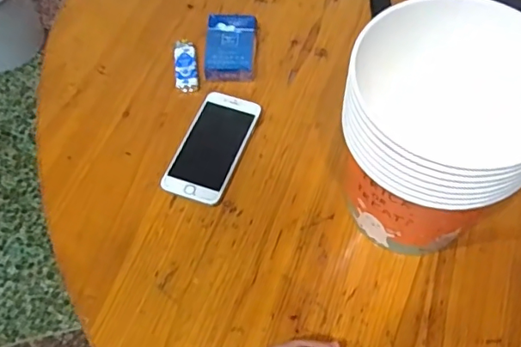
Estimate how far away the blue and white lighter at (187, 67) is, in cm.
61.3
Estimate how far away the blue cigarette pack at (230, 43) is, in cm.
62.2
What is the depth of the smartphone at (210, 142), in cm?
56.0
